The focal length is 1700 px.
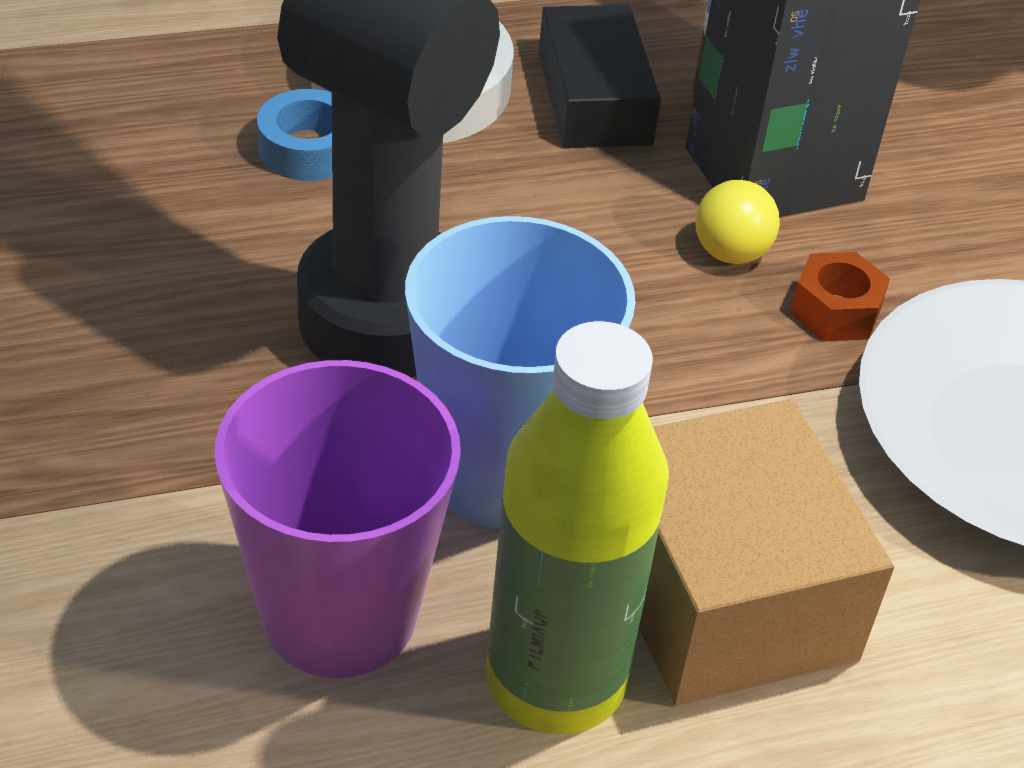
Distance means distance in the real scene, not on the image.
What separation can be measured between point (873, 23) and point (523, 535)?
0.344 meters

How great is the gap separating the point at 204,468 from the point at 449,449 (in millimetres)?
152

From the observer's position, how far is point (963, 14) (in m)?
0.987

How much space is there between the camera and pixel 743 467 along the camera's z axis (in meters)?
0.646

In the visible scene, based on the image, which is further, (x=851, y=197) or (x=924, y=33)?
(x=924, y=33)

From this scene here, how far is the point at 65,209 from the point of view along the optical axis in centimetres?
81.4

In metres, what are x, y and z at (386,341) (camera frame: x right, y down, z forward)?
(-0.054, -0.018, 0.726)

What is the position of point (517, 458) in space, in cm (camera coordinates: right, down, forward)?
(0.2, 2.4, 55.3)

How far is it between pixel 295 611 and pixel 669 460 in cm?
15.2

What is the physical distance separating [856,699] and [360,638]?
19.1cm

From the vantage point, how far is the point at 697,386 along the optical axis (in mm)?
759

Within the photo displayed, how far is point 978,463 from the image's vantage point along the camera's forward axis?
732 mm

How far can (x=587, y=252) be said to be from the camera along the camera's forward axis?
667 millimetres

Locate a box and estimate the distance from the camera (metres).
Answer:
(598,76), 0.867 metres

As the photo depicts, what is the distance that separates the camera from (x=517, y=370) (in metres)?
0.612

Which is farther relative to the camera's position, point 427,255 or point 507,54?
point 507,54

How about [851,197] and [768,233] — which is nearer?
[768,233]

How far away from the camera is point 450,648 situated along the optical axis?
65.2 centimetres
